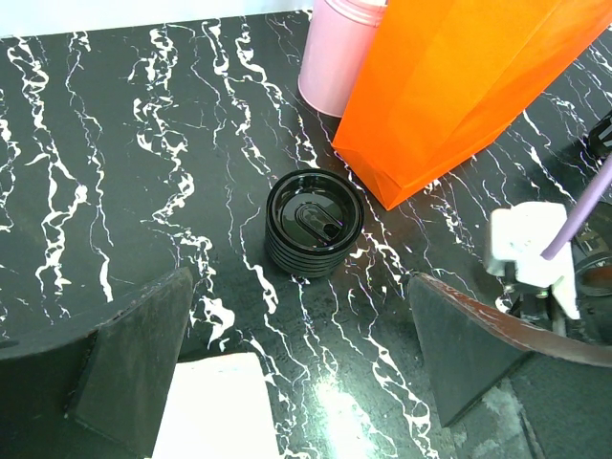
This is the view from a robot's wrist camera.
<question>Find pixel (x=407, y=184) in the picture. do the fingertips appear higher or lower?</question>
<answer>In the picture, the fingertips appear lower than pixel (x=407, y=184).</answer>
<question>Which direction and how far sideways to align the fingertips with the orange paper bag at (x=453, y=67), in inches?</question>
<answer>It's 4.4 in to the right.</answer>
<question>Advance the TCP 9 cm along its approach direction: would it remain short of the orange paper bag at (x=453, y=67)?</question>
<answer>Yes</answer>
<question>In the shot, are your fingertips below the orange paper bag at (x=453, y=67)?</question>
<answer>Yes.</answer>
